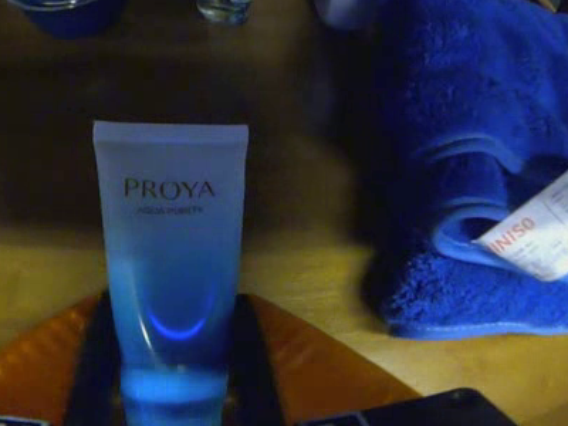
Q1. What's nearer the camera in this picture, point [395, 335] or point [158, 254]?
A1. point [158, 254]

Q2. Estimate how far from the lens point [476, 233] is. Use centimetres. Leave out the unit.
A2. 13.4

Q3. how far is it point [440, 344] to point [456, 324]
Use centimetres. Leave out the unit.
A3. 3.9

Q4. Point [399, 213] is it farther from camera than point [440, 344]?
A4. no

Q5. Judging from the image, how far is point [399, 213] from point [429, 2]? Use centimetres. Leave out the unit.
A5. 8.7

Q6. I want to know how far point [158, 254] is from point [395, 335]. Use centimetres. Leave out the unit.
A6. 10.0

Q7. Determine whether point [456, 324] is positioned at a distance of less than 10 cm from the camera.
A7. no

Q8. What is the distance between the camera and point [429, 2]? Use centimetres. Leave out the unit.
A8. 14.9

